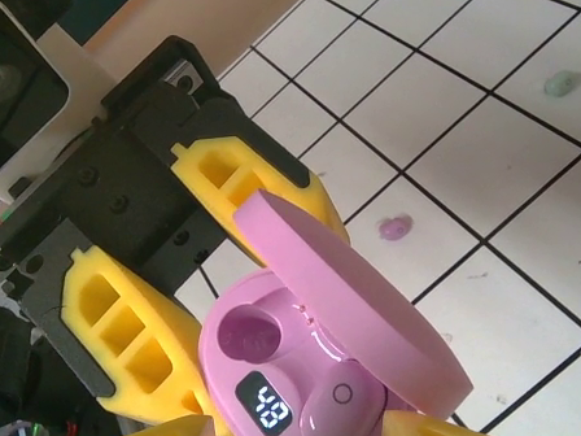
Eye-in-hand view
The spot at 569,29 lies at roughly 17.1 in from the camera.
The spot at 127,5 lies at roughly 24.9 in from the camera.
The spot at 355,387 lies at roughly 4.1 in from the camera.
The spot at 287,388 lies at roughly 4.5 in from the camera.
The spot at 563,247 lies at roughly 13.8 in from the camera.
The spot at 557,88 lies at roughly 16.3 in from the camera.
